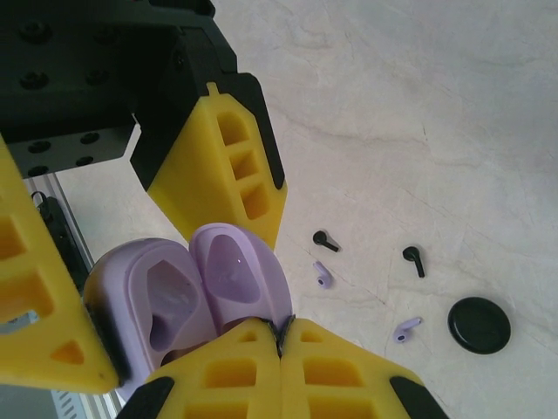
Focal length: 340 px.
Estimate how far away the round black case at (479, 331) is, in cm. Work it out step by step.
Real size ≈ 4.8 cm
Endpoints: (479, 298), (479, 353)
Size in pixels = 353 - 298 = 55 px
Distance = focal length * real size / size in pixels = 340 * 4.8 / 55 = 29.7 cm
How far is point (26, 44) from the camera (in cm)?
7.9
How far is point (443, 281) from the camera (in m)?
0.339
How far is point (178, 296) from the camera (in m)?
0.087
